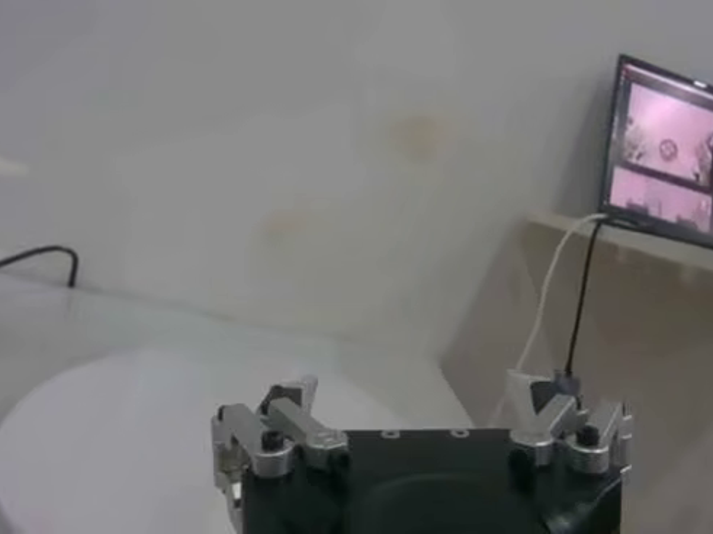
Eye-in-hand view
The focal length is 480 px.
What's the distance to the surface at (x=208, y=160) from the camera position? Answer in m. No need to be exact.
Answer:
around 0.67 m
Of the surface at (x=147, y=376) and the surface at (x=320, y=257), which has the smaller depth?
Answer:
the surface at (x=147, y=376)
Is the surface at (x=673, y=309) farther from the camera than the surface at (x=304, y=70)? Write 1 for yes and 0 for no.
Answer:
1
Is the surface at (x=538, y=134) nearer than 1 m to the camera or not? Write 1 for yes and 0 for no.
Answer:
1
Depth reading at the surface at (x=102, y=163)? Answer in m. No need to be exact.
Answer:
around 0.65 m
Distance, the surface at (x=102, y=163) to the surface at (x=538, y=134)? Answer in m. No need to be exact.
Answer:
around 0.62 m
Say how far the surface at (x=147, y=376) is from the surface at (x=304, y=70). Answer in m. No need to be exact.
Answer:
around 0.44 m
